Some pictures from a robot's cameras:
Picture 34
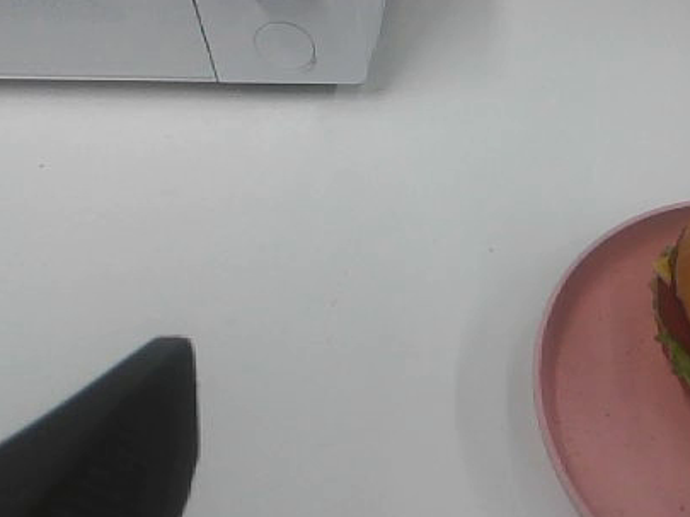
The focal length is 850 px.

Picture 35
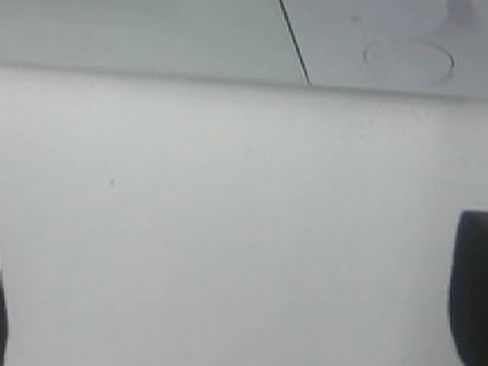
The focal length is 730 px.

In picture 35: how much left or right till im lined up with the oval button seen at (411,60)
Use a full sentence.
The sideways correction needed to align the end effector with the oval button seen at (411,60) is 8.2 cm to the right.

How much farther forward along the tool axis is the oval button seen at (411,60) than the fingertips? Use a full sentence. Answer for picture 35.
The fingertips would come level with the oval button seen at (411,60) after a forward move of 16.8 cm.

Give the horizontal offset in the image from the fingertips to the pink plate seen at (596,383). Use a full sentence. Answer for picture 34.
Compared with the fingertips, the pink plate seen at (596,383) sits off to the side by 6.6 cm to the right.

